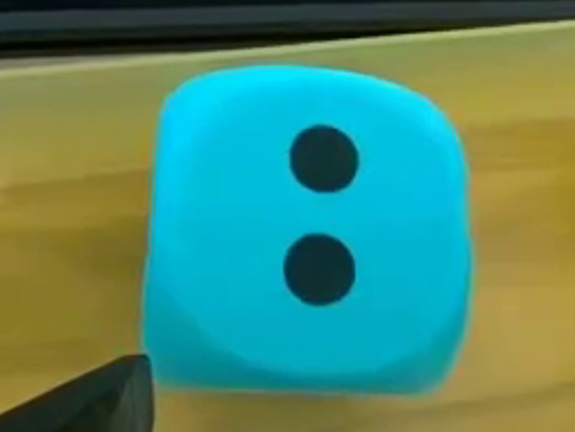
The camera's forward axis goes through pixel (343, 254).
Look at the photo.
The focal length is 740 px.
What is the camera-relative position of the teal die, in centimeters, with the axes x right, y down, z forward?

(-0.9, -0.5, 17.2)

